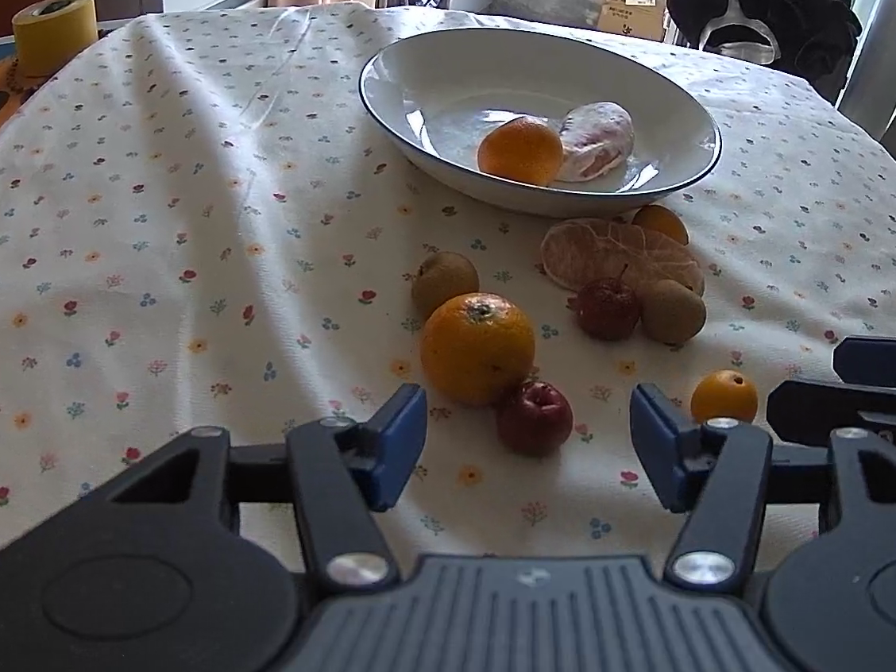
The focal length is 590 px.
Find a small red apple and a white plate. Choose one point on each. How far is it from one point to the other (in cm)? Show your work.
Small red apple: at (536, 415), depth: about 18.7 cm
White plate: at (443, 99), depth: about 35.6 cm
Offset in the image plane: about 15.9 cm
Depth offset = 35.6 - 18.7 = 16.9 cm
Total distance = sqrt(offset in the image plane^2 + depth offset^2) = sqrt(15.9^2 + 16.9^2) = 23.2 cm
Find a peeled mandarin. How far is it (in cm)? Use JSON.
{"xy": [618, 254], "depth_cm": 25.8}
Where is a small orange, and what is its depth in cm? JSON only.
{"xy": [725, 398], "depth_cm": 19.8}
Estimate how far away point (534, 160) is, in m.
0.276
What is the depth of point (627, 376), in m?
0.227
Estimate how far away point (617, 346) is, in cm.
23.9
